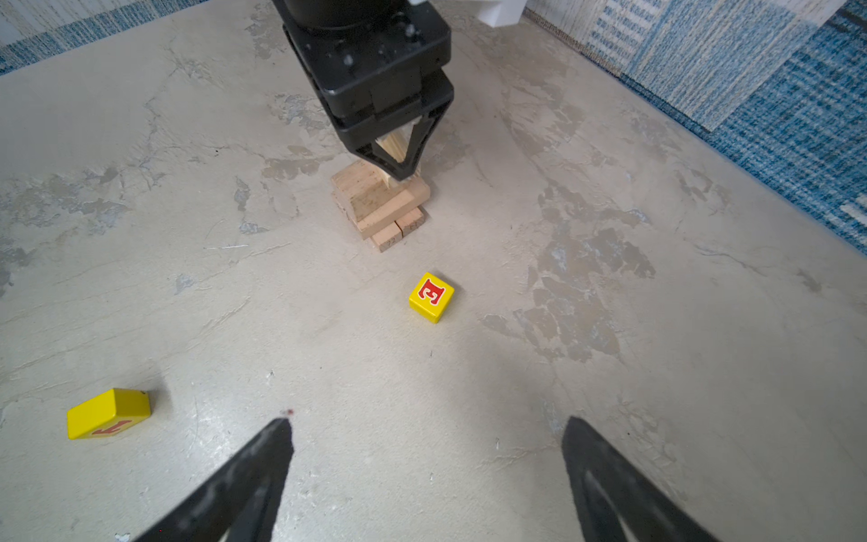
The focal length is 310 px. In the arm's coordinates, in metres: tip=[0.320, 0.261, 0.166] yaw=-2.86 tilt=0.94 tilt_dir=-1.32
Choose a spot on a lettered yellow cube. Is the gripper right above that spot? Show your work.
Lettered yellow cube: at (431, 297)
Spot straight below the gripper: (418, 435)
Error right in the image ≈ 0.010 m
Error up in the image ≈ 0.094 m
Image right, in the arm's axes = (cos(yaw), sin(yaw)) = (cos(-2.86), sin(-2.86)) = (-0.961, -0.278)
Image up, in the arm's axes = (-sin(yaw), cos(yaw)) = (0.278, -0.961)
Move = error right · image right + error up · image up = 0.010 · (-0.961, -0.278) + 0.094 · (0.278, -0.961) = (0.017, -0.093) m
Goal = tip + move = (0.320, 0.261) + (0.017, -0.093) = (0.337, 0.168) m
Distance to move = √(0.017² + (-0.093)²) = 0.095 m
Lined up (within 0.02 m)? 0.095 ≥ 0.02, so no
